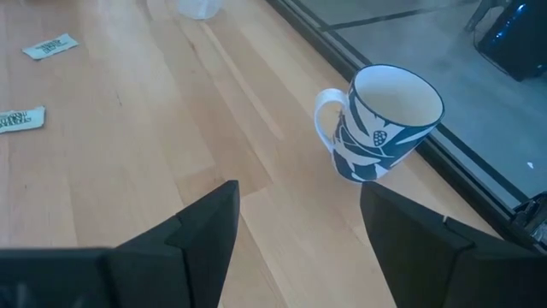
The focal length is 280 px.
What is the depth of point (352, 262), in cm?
26.2
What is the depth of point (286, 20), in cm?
53.3
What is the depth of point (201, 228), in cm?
6.9
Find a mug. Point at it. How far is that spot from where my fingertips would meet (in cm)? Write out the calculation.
Where the fingertips would meet: at (300, 201), depth ≈ 10.9 cm
Mug: at (385, 124), depth ≈ 23.3 cm
Ahead = object depth − fingertip depth = 23.3 − 10.9 = 12.4 cm
Right of the fingertips ≈ 8.4 cm
Down from the fingertips ≈ -4.3 cm
Total distance = √(ahead² + right² + down²) = √(12.4² + 8.4² + (-4.3)²) = 15.6 cm
